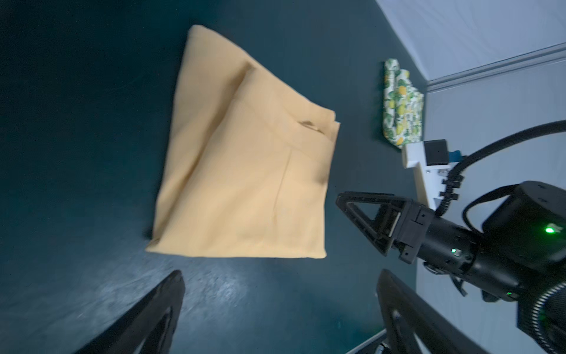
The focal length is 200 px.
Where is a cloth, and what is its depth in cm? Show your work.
Location: (242, 192)
Endpoints: (235, 256), (269, 72)
Span in pixels = sqrt((269 - 235)**2 + (256 - 72)**2) = 187 px
Actual span ~ 21.7 cm
Depth = focal length * actual span / span in pixels = 200 * 21.7 / 187 = 23.2 cm
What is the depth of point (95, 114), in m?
0.161
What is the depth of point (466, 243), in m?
0.223
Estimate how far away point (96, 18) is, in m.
0.161
